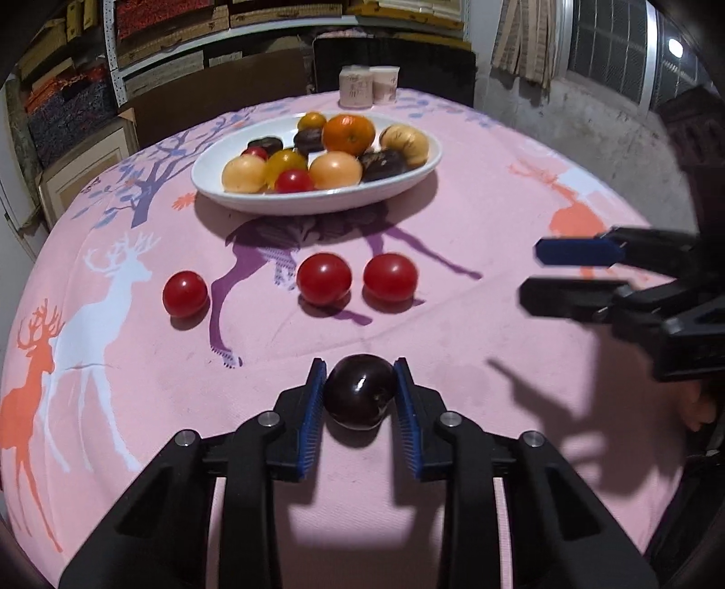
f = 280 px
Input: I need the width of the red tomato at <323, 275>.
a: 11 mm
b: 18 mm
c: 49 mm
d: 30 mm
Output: d
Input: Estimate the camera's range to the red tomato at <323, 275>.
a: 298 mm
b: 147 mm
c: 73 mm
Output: b
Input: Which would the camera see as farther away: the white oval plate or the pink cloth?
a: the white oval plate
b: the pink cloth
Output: a
